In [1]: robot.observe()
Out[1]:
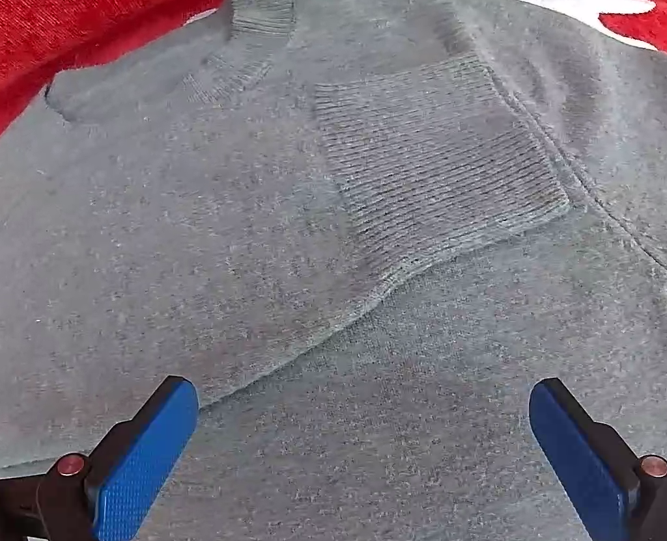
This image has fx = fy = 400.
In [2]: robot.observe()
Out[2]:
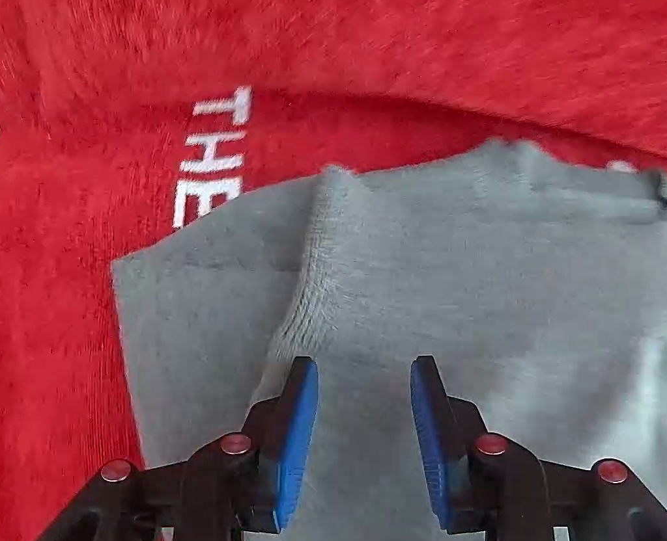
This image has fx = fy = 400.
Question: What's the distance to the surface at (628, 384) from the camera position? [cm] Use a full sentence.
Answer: From the viewpoint of this photo, the surface at (628, 384) is 15.1 centimeters away.

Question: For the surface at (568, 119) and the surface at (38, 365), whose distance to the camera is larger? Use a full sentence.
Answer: Depth comparison of the surface at (568, 119) and the surface at (38, 365): the farther is the surface at (568, 119).

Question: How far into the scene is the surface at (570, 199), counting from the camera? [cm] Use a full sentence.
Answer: Along the camera's viewing axis, the surface at (570, 199) is 18.9 centimeters out.

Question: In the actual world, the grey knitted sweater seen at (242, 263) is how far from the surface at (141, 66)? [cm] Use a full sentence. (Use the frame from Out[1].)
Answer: The grey knitted sweater seen at (242, 263) and the surface at (141, 66) are 14.1 centimeters apart.

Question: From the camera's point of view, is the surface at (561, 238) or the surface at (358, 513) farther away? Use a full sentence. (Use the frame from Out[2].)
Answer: Between the surface at (358, 513) and the surface at (561, 238), the one lying at greater depth is the surface at (561, 238).

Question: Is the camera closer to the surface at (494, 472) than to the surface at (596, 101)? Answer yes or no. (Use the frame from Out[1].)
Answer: Yes.

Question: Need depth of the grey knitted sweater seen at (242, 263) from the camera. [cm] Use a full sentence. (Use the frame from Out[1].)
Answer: Looking through the camera, the grey knitted sweater seen at (242, 263) is about 16.2 centimeters away.

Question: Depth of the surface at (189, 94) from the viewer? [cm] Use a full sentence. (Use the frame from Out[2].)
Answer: Looking through the camera, the surface at (189, 94) is about 19.5 centimeters away.

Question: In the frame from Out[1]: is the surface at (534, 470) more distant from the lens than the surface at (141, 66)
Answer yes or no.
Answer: No.

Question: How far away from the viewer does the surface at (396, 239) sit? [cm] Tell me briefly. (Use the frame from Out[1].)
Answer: The depth of the surface at (396, 239) is 15.5 centimeters.

